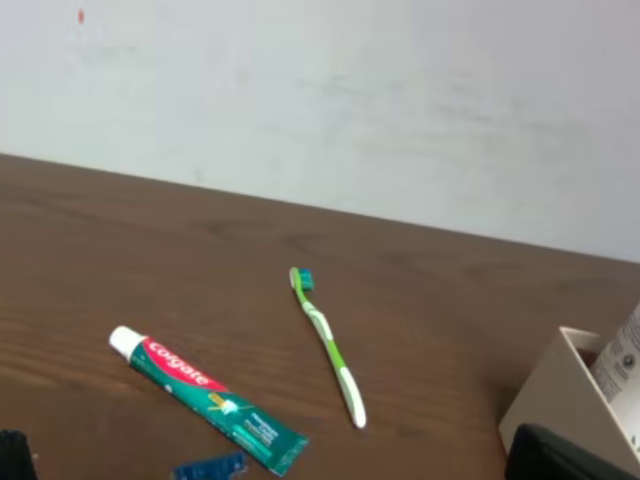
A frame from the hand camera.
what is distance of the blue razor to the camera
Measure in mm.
281 mm
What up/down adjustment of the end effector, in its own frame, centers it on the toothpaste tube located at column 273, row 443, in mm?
Down: 144 mm
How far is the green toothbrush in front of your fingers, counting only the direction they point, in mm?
336 mm
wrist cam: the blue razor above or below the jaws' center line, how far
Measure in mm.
Down: 149 mm
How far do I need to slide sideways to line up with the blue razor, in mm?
Left: 24 mm
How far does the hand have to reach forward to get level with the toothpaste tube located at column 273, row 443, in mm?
149 mm
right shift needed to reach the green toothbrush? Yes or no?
Yes
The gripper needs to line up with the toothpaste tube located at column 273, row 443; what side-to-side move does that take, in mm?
Right: 9 mm
